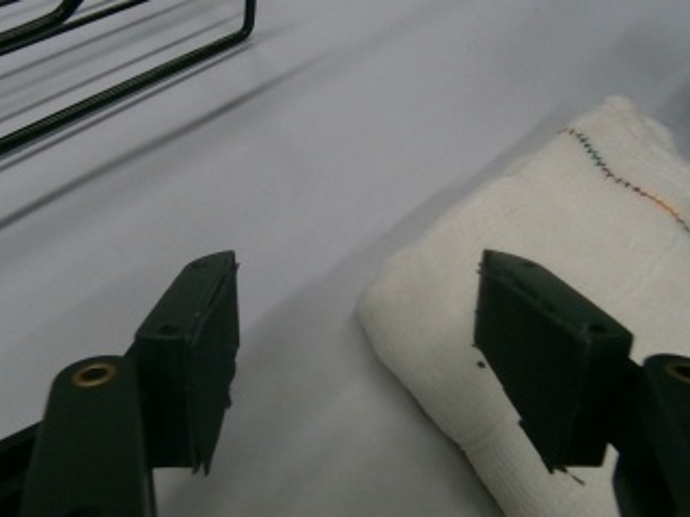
[request] How far away from the viewer does the towel @ 630,240 sit in mm?
[reply] About 151 mm.
[request] How far away from the viewer does pixel 492,421 sit in mm?
[reply] About 114 mm.
[request] How far away from the viewer does pixel 3,388 sit in mm?
[reply] About 111 mm.
[request] How far away from the viewer does pixel 197,367 sit in mm?
[reply] About 68 mm.
[request] How far away from the viewer does pixel 296,42 sit in mm?
[reply] About 193 mm.
[request] How far away from the viewer does pixel 9,186 sit in mm?
[reply] About 137 mm.
[request] Depth of pixel 277,57 from the viewer in mm?
[reply] About 187 mm.
